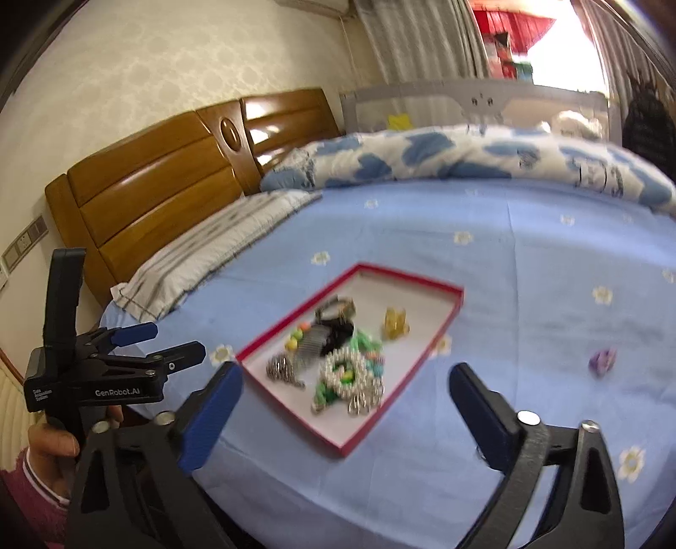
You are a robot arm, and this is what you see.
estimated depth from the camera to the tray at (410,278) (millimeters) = 432
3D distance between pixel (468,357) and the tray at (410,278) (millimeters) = 179
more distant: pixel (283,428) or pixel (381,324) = pixel (381,324)
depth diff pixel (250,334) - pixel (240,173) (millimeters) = -671
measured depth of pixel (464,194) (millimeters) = 713
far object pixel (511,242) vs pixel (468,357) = pixel (511,242)
